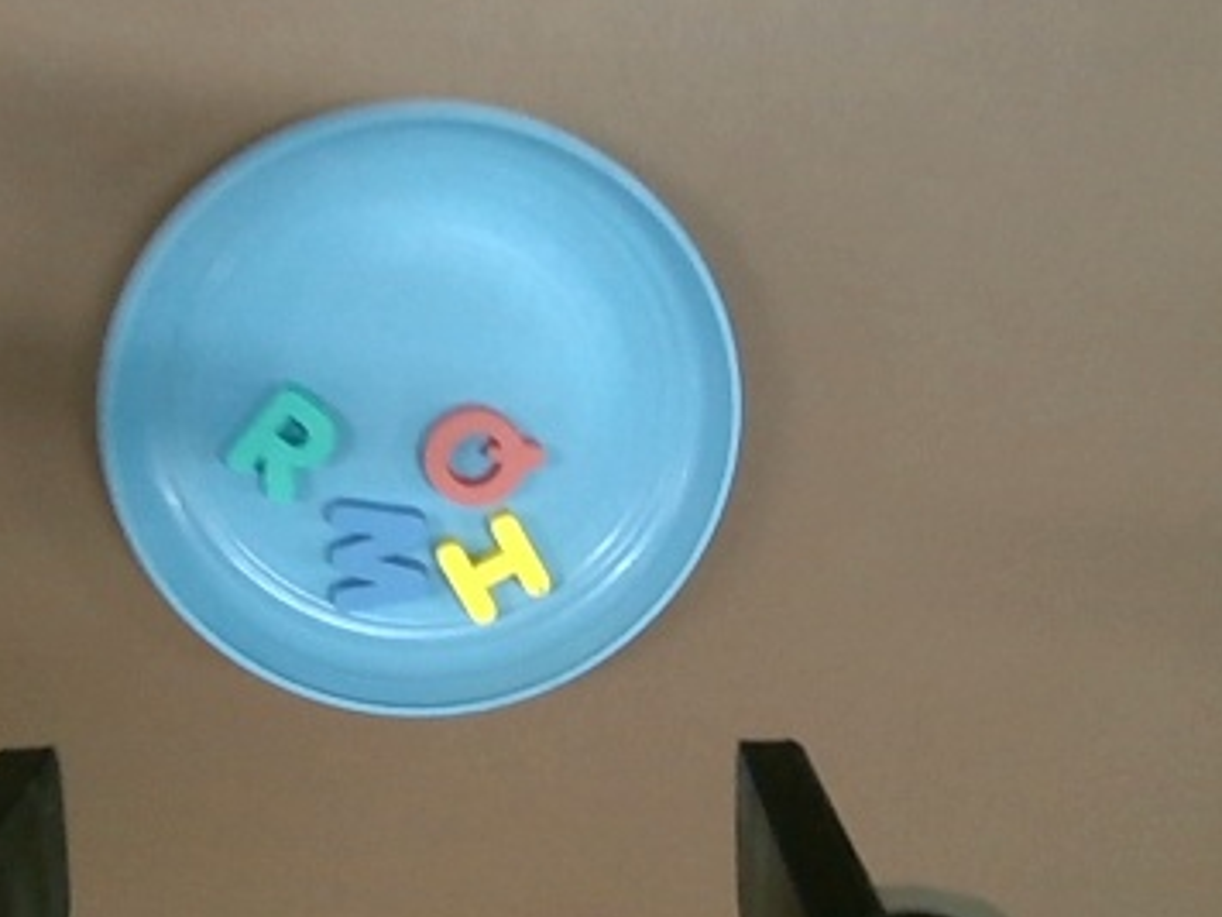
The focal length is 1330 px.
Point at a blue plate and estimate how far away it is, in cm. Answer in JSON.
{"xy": [423, 372], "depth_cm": 43.1}
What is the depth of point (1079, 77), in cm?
42.7
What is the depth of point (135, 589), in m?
0.443
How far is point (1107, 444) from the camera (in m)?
0.454
